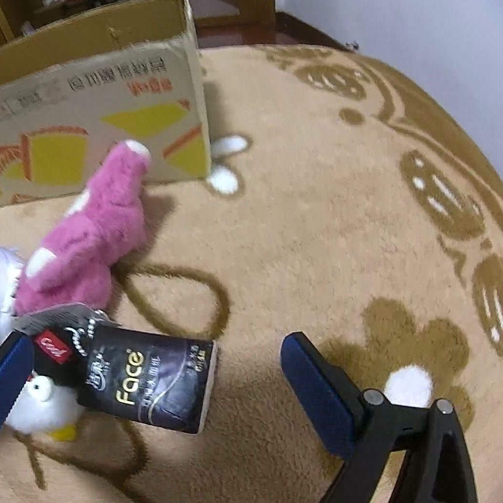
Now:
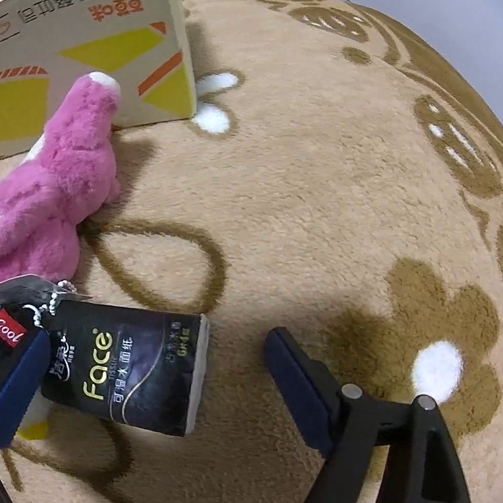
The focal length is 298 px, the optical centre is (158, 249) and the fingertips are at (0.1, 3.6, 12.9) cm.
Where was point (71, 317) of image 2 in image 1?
[107, 339]
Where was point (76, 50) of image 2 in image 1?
[114, 117]
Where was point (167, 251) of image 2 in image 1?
[184, 290]
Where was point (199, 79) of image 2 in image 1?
[214, 142]
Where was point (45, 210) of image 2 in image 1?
[90, 253]
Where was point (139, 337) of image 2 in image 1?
[165, 356]
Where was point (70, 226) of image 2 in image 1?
[106, 267]
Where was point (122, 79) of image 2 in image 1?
[152, 147]
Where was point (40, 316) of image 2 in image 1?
[79, 337]
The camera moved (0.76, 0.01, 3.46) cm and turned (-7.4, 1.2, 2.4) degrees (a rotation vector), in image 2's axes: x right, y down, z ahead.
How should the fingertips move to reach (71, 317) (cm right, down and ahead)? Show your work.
Same point in image 1: (107, 339)
Lens distortion: small
With the camera's turn undone = (107, 339) rotated by (7.4, -1.2, -2.4) degrees = (105, 301)
Disparity in x = 105 - 71 = 34 px
Pixels from centre = 105 - 158 = -53 px
Depth = (focal length * move right - pixels from centre * move ahead) / disparity = (298 * 0.76 - (-53) * 3.46) / 34 = (226.48 - (-183.38)) / 34 = 409.86 / 34 = 12.1 cm
Right of the camera: about -3.6 cm
Down from the camera: about 2.9 cm
From the fingertips = (right, down, depth) - fingertips = (-3.6, 2.9, 12.1) - (0.1, 3.6, 12.9) = (-3.7, -0.7, -0.8) cm
Between the fingers? maybe
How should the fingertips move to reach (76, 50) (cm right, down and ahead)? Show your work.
Same point in image 1: (114, 117)
Lens distortion: too large to triangulate
Depth: about 12.3 cm
Right of the camera: about -4.2 cm
Down from the camera: about -10.1 cm
From the fingertips = (right, down, depth) - fingertips = (-4.2, -10.1, 12.3) - (0.1, 3.6, 12.9) = (-4.3, -13.7, -0.6) cm
Between the fingers? no
